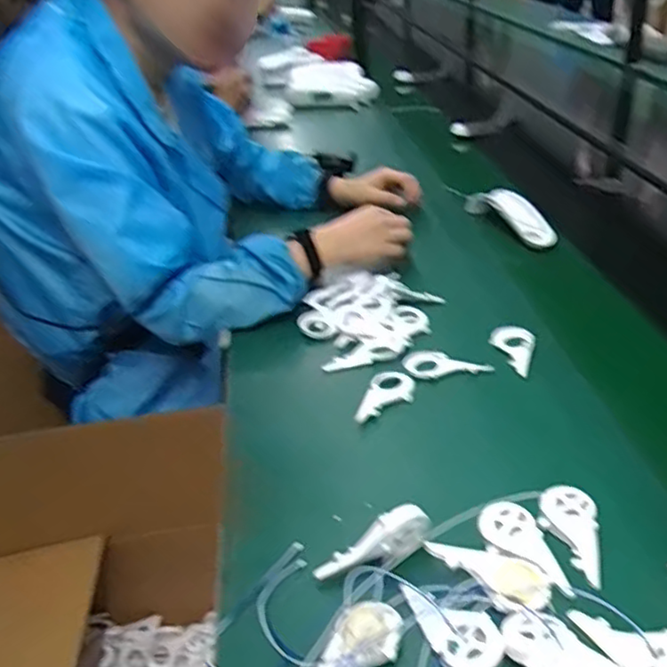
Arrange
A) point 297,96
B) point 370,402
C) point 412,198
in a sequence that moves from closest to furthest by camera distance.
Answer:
point 370,402, point 412,198, point 297,96

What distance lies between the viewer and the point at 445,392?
27.50 inches

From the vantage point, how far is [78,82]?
2.866 feet

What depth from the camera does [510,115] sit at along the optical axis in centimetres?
166.8

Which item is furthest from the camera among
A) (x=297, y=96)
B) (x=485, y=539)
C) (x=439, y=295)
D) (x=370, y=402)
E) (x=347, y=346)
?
(x=297, y=96)

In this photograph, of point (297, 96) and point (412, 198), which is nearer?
point (412, 198)

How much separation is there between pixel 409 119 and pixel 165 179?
998mm

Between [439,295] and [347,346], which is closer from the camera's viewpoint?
[347,346]

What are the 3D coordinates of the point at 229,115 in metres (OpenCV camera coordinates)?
(-0.163, -0.354, 1.195)

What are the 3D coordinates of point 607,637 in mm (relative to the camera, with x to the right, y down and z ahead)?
(190, 210, 405)

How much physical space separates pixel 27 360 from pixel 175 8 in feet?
2.427

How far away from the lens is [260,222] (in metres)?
1.225

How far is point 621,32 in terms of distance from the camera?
2.548m

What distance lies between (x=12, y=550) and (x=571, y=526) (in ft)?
2.658

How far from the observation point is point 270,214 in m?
1.251

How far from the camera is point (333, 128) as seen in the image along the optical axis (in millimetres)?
1986

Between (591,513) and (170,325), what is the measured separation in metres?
0.550

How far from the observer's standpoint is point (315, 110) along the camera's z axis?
194.2 cm

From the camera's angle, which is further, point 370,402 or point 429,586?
point 370,402

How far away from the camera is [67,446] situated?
0.905m

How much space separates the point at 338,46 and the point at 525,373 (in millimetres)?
1810

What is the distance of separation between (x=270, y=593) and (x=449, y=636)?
0.147 metres

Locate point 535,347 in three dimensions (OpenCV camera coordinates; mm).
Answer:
(240, 16, 752)
